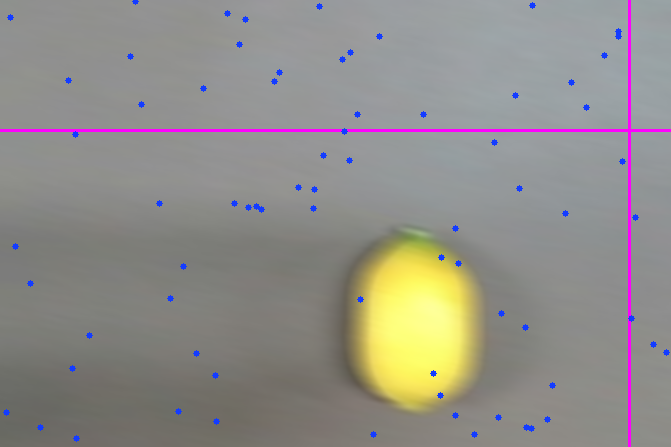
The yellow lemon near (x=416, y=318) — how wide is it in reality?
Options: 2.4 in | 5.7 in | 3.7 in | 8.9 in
2.4 in
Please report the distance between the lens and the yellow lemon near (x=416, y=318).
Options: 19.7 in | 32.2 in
19.7 in
